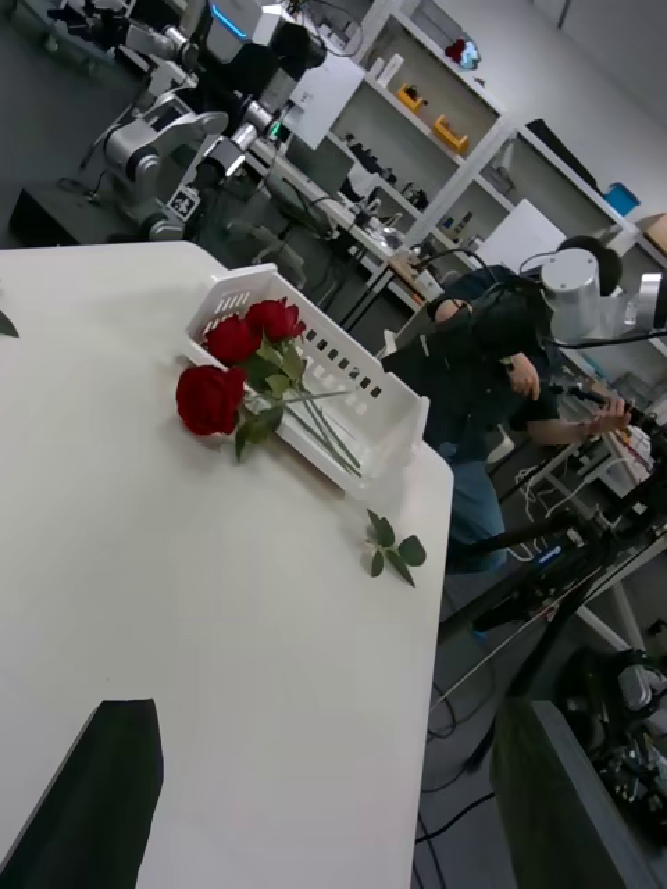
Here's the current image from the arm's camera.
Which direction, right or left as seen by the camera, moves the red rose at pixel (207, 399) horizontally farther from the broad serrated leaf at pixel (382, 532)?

Left

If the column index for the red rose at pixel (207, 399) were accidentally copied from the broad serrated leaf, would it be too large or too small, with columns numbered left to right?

Too large

